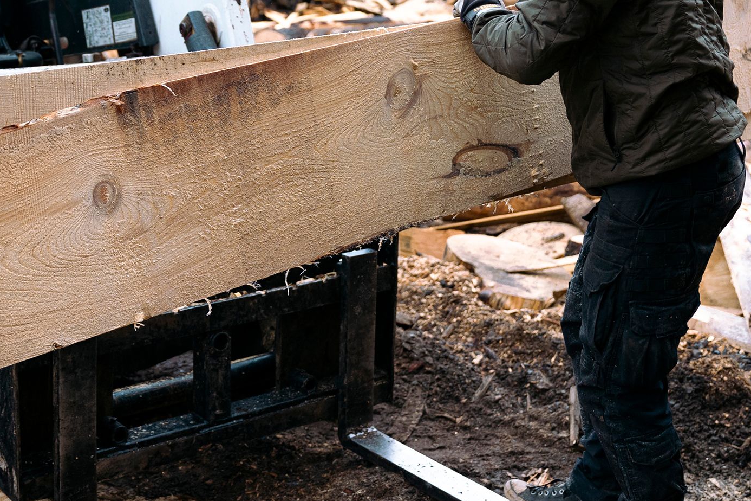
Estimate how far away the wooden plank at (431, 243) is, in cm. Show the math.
Edge pixels: (403, 230), (462, 234)
Physical span: about 33.7 cm
Apparent span = sqrt((462 - 403)^2 + (234 - 230)^2) = 59 px
Focal length: about 1070 px
Distance from the camera = focal length * physical span / apparent span = 1070 * 33.7 / 59 = 611.2 cm
